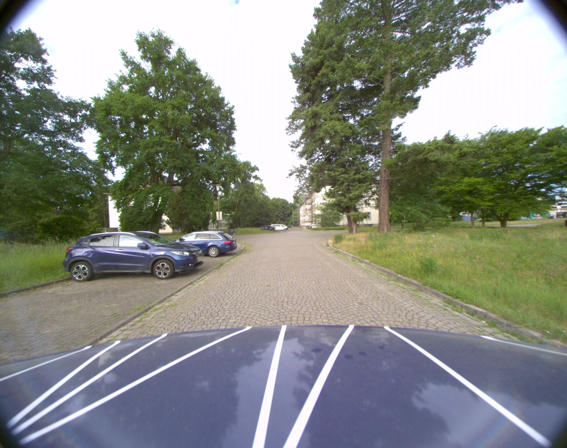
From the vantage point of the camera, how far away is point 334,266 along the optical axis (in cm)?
813

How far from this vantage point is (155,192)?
74.6 ft

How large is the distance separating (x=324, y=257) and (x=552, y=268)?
23.7 ft

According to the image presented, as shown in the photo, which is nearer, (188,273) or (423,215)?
(188,273)

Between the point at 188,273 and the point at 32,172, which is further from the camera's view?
the point at 32,172

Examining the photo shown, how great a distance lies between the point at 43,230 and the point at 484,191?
50.4 metres

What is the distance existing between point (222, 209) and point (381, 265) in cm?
5673

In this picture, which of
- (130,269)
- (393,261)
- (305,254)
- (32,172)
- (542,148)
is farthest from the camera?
(542,148)

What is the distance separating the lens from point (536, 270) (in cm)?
509

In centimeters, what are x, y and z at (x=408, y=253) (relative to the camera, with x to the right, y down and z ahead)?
(495, 108, 796)

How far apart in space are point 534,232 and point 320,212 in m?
41.1

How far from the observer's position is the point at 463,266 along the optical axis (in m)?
5.60

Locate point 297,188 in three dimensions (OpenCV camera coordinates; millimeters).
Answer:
(1441, -4369, 22769)

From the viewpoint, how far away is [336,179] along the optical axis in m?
17.9

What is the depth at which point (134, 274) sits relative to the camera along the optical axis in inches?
252

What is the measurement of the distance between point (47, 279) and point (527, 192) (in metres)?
41.1

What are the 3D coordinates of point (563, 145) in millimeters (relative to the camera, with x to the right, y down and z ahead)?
(24559, -7110, 17533)

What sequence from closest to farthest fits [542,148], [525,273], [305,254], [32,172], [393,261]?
[525,273] < [393,261] < [305,254] < [32,172] < [542,148]

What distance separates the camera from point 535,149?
61.8 feet

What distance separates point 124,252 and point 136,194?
23.8 metres

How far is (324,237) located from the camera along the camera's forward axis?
2552 centimetres

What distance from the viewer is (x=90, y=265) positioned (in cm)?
633

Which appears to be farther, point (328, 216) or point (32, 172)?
point (328, 216)
